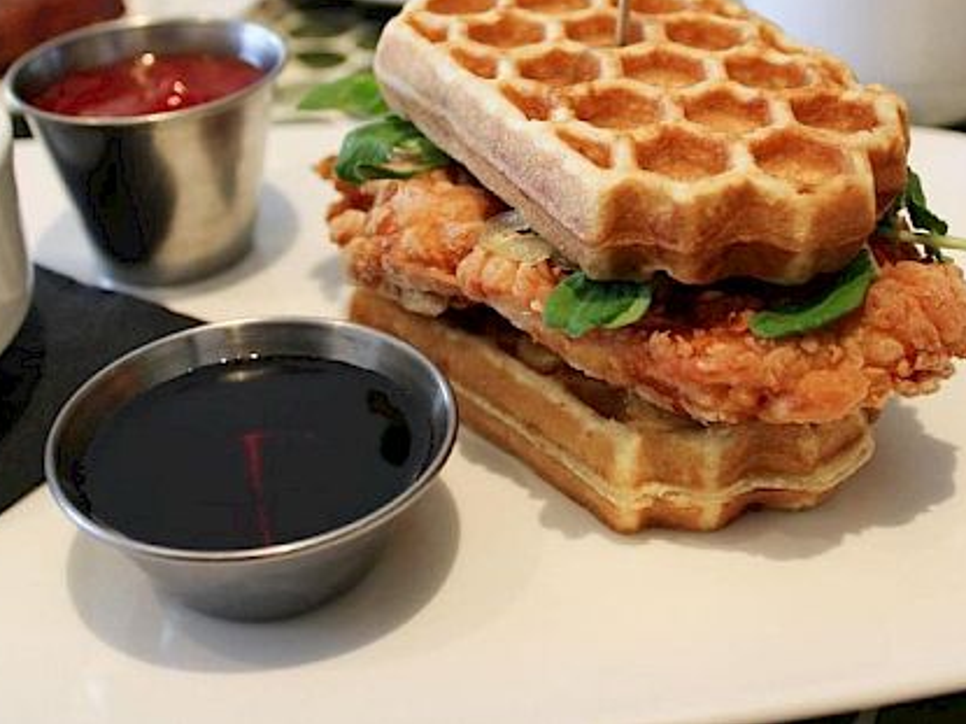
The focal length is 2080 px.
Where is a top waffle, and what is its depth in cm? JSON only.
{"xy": [645, 122], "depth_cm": 39.0}
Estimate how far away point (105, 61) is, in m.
0.478
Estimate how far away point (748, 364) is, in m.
0.355
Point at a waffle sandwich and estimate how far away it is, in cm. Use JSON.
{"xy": [645, 238], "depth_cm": 35.9}
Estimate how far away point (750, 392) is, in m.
0.355
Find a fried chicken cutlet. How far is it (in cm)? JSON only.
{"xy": [678, 320], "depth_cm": 36.5}
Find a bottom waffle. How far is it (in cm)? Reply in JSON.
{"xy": [620, 429], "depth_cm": 37.2}
